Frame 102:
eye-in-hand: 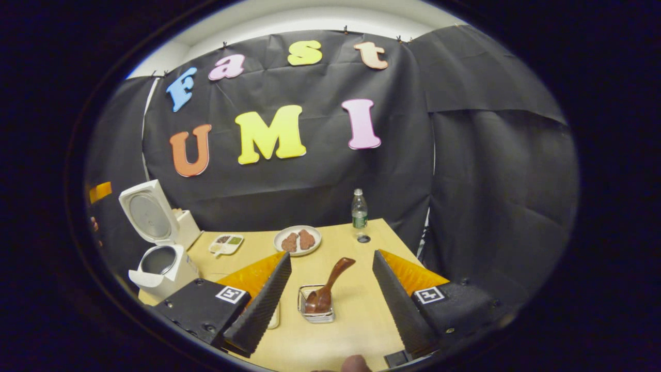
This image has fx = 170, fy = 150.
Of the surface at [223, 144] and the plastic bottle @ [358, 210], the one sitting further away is the surface at [223, 144].
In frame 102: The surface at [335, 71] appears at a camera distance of 748 millimeters.
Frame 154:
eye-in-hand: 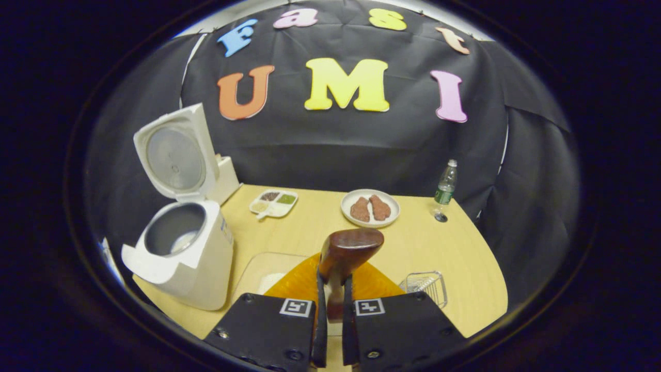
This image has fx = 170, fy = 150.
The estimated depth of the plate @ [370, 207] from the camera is 572 millimeters.
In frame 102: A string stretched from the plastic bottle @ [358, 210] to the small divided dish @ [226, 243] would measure 619 millimeters.
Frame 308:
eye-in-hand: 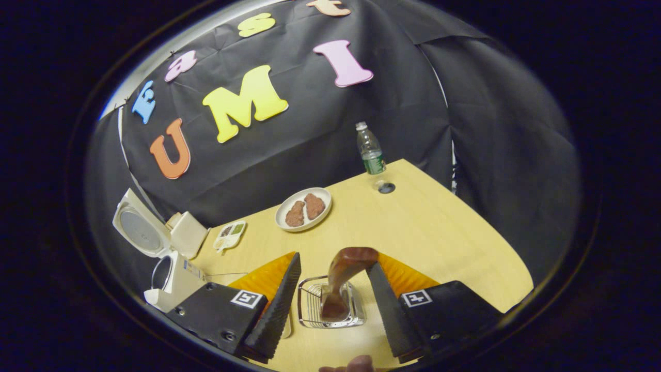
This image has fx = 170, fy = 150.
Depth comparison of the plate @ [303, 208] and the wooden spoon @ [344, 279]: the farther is the plate.
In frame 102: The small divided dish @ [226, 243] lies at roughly 622 millimeters from the camera.
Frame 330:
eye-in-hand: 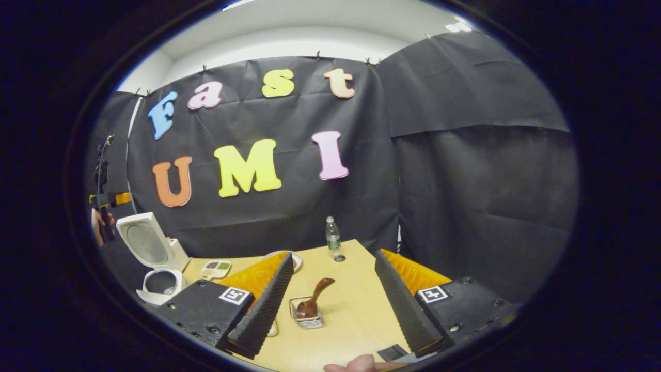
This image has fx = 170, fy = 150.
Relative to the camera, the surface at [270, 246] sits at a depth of 874 millimeters.
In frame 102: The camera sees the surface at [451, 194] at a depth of 770 millimeters.
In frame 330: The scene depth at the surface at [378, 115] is 1060 millimeters.
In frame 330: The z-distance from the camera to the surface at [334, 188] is 994 millimeters.
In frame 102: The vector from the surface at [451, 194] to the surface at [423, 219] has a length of 306 millimeters.
